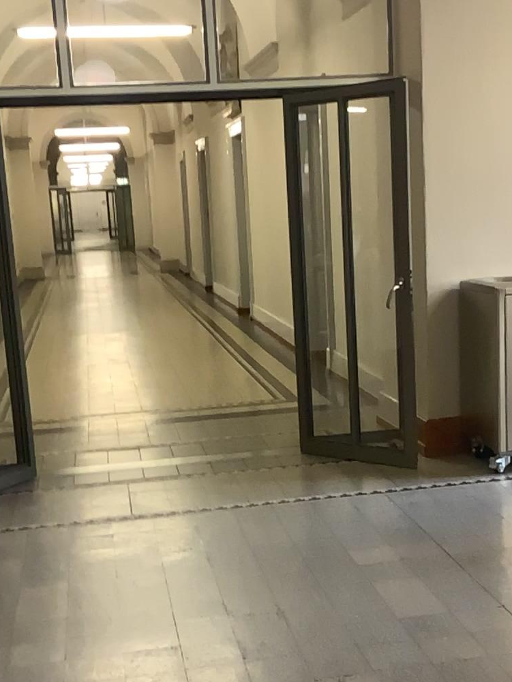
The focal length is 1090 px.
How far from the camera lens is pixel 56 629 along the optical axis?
3.95 metres

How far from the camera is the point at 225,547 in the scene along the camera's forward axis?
4733 millimetres

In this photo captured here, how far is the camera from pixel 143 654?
3695 mm

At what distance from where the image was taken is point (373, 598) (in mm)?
4082

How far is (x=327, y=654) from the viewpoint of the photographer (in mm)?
3621

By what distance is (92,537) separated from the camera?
4951 mm
